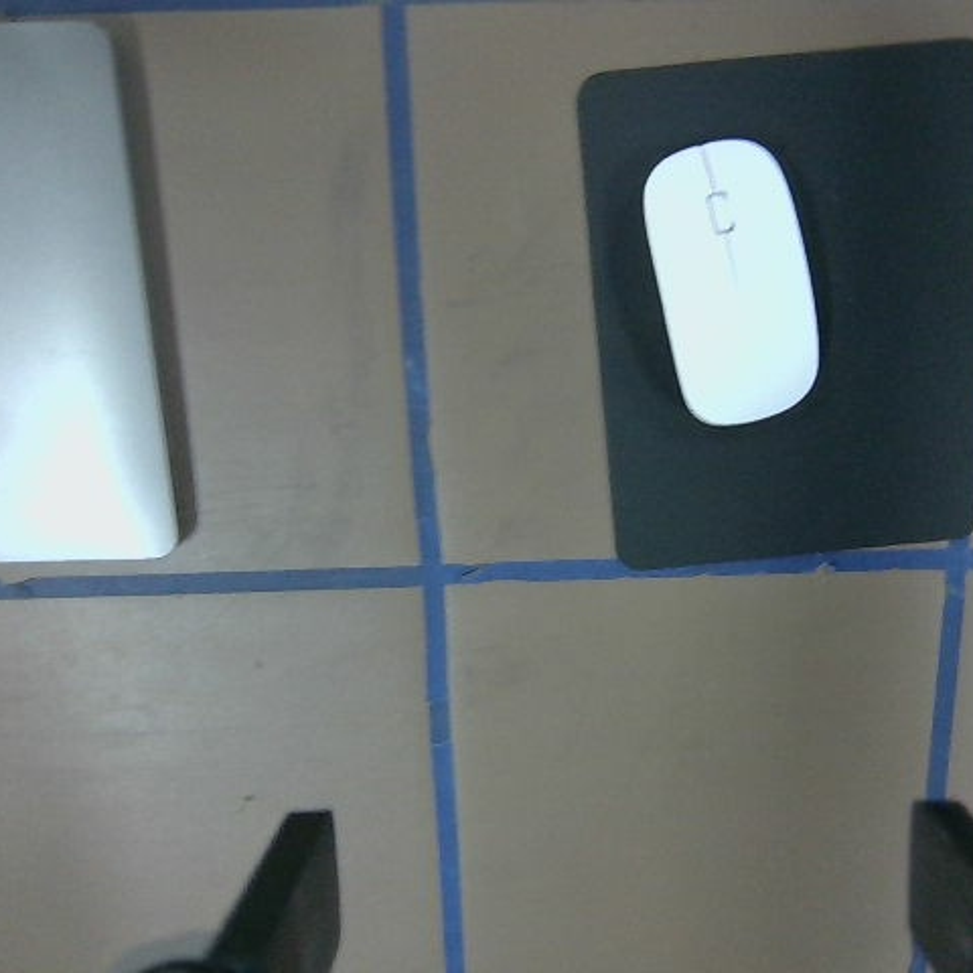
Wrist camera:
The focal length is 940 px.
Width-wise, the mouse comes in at 0.059m.
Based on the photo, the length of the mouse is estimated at 0.111m.
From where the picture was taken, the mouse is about 0.362m away.
